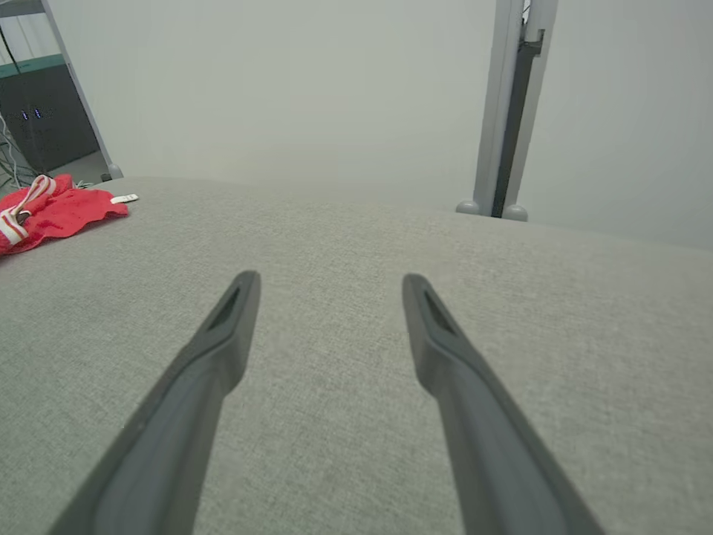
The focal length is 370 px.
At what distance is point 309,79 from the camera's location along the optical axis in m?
0.64

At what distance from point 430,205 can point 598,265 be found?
41.6 cm

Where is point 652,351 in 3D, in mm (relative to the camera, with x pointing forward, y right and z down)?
(206, 164, 46)

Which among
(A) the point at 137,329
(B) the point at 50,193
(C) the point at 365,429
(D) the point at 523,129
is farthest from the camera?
(D) the point at 523,129

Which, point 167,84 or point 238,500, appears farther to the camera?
point 167,84

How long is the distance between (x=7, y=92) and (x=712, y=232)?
2211mm

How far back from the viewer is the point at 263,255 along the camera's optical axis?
30.2 centimetres

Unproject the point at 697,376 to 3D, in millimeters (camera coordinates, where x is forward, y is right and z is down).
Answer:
(191, 177, 57)

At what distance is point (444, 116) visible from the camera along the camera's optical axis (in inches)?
23.08

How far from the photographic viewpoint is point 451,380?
7.6cm

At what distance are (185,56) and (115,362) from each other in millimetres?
727

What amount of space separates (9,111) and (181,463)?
6.831 ft

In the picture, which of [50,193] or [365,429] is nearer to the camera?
[365,429]

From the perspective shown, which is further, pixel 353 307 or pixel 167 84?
pixel 167 84

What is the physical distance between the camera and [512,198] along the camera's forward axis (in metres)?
0.62

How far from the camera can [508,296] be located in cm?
24.9

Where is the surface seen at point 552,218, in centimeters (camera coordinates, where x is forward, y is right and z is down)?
(61.1, 32.2, -8.2)

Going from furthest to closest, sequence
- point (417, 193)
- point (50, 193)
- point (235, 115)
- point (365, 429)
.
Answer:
point (235, 115)
point (417, 193)
point (50, 193)
point (365, 429)

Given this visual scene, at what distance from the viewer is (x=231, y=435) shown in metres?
0.17

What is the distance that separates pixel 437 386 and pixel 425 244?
0.785 ft

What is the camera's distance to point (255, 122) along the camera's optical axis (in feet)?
2.40

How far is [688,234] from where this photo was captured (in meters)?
0.54

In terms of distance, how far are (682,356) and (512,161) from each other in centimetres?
45.4
